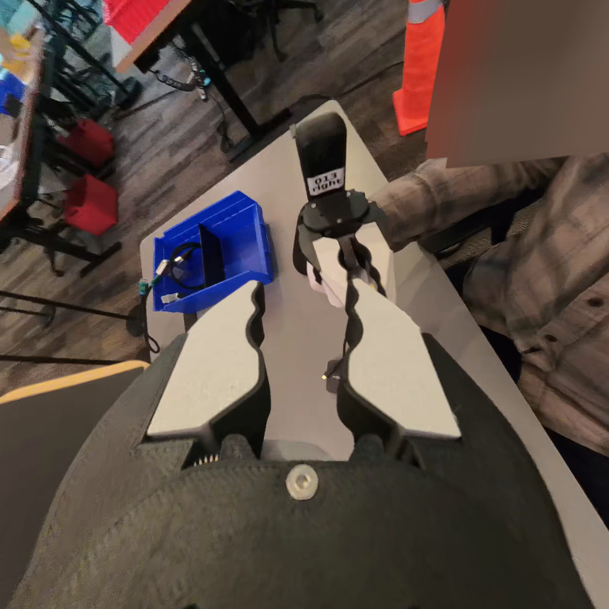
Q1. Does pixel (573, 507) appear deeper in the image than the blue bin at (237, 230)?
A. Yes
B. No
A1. B

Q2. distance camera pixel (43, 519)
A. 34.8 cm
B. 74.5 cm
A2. A

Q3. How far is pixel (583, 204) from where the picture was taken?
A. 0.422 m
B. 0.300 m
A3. B

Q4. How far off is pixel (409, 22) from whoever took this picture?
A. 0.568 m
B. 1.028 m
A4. B

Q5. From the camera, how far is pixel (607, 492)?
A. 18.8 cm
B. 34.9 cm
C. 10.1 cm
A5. B

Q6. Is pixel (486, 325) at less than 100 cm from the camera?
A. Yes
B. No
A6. A

